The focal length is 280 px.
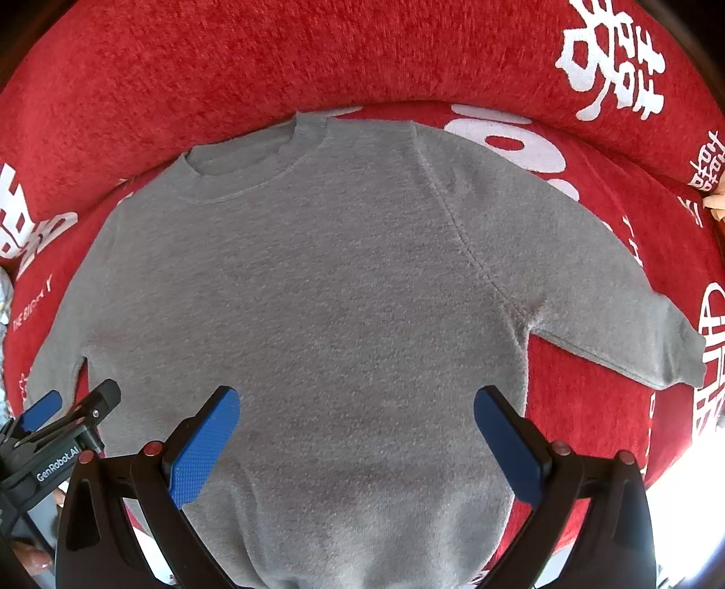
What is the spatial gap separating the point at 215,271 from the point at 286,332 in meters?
0.081

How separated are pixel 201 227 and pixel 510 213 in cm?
26.0

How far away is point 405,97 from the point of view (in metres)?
0.207

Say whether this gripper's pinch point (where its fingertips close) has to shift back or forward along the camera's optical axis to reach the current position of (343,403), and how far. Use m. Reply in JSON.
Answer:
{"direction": "forward", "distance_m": 0.039}

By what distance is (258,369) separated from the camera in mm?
180

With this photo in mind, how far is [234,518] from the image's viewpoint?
13.8 cm

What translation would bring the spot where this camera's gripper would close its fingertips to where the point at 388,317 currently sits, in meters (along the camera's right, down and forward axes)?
(0.019, -0.029, 0.049)

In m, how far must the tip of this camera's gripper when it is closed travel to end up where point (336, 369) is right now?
0.047

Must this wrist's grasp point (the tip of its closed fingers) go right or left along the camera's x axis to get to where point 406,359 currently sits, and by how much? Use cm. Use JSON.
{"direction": "right", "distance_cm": 3.0}

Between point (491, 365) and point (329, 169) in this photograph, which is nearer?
point (491, 365)

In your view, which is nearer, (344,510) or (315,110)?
(344,510)

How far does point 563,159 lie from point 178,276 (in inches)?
15.62

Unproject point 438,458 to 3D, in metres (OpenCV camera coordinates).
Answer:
(0.052, 0.097, 0.153)

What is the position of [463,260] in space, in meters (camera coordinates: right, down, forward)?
(0.074, -0.032, 0.182)

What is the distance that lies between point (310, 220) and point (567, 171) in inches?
10.58

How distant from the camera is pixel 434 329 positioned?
0.173 meters

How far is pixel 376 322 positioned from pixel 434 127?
0.594 feet

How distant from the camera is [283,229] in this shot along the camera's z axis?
0.663 ft

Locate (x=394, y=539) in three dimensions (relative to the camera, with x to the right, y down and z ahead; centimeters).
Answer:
(2.7, 16.4, 14.4)

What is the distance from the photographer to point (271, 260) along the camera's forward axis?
0.198 metres

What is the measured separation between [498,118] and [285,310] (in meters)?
0.287

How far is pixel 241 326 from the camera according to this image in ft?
0.617

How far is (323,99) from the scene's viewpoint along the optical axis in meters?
0.200

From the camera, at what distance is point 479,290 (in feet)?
0.576

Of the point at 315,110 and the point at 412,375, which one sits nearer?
the point at 412,375
